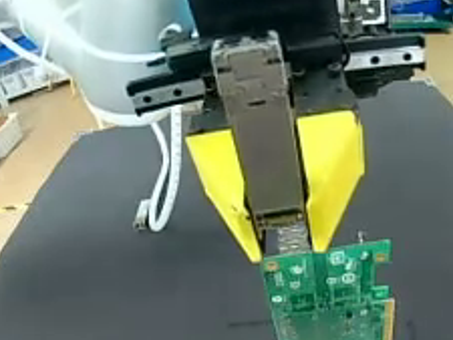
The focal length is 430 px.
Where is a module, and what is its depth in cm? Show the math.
Location: (333, 316)
Edges: (274, 323), (393, 306)
Size in the image = √((393 − 274)² + (323 − 306)²) = 120 px
Real size ≈ 6.8 cm
Distance from the camera = focal length × real size ÷ size in the image = 430 × 6.8 ÷ 120 = 24.4 cm
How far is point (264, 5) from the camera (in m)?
0.17
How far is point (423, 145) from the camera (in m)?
0.54
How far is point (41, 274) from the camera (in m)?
0.45
